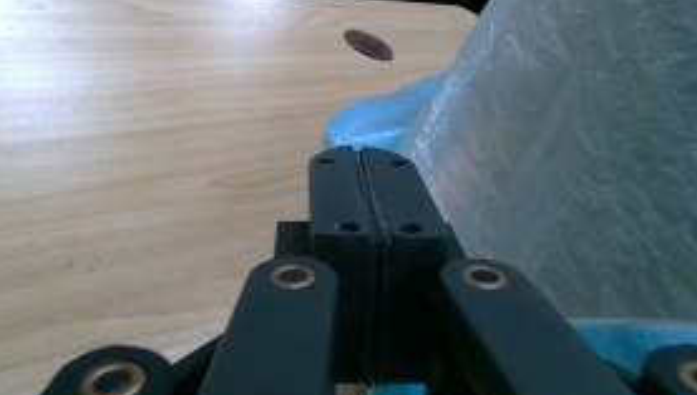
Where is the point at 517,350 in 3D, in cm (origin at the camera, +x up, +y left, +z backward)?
(-1.7, -1.9, -6.2)

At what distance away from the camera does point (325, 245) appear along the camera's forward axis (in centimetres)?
8.6

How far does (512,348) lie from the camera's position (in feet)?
0.20

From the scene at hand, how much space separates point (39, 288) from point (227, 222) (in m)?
0.09

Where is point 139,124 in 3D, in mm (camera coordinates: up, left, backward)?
(39, 113, -291)

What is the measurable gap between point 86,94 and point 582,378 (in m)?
0.29

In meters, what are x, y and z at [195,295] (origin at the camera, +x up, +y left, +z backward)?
(-0.042, 0.065, -0.227)

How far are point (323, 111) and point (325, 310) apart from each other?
1.037 feet

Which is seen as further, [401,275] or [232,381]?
[401,275]

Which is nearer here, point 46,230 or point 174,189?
point 46,230

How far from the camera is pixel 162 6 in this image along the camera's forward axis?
1.286 ft

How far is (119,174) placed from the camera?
0.26 meters

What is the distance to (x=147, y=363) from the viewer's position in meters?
0.06

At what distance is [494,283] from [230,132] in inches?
10.34

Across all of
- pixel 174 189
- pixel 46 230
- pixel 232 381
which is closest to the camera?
pixel 232 381

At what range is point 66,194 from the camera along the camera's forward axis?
237 millimetres

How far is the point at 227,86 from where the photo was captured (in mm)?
351

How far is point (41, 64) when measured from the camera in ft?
0.96

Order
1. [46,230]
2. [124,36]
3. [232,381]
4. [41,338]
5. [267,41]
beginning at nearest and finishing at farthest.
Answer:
1. [232,381]
2. [41,338]
3. [46,230]
4. [124,36]
5. [267,41]

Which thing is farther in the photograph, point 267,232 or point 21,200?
point 267,232

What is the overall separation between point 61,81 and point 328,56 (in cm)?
21.1

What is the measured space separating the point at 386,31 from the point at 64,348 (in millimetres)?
426

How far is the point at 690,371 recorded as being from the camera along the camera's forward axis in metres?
0.06
